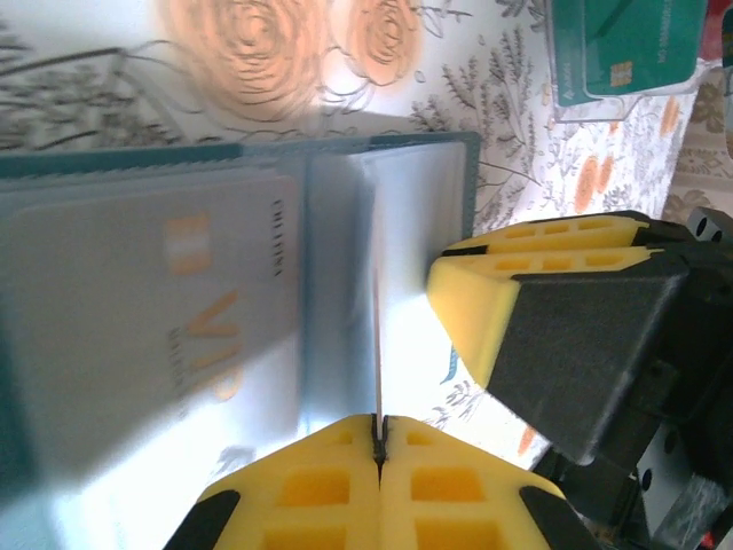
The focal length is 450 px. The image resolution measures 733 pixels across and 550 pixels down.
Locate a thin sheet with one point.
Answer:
(376,344)

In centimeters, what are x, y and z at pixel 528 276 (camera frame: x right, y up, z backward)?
(4.2, 0.0, -11.7)

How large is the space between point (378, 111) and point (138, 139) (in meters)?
0.068

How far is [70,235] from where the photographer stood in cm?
6.9

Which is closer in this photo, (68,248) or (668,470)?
(68,248)

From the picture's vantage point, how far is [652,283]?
0.102m

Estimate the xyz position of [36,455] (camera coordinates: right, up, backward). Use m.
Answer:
(-0.055, -0.030, -0.073)

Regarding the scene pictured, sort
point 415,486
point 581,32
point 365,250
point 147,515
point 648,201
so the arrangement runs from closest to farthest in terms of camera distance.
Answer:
point 415,486
point 147,515
point 365,250
point 581,32
point 648,201

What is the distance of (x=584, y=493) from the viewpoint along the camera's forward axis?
1.407 feet

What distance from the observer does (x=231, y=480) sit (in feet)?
0.214

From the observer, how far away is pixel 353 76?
0.117 meters

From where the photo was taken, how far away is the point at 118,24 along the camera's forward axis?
0.245ft

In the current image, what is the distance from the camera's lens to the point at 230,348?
0.097 m

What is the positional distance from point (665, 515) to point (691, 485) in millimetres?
11

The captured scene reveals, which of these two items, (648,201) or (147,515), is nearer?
(147,515)

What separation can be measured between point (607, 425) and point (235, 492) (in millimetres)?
102

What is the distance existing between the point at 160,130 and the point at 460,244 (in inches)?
4.11

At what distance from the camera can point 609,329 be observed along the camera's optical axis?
0.359 ft
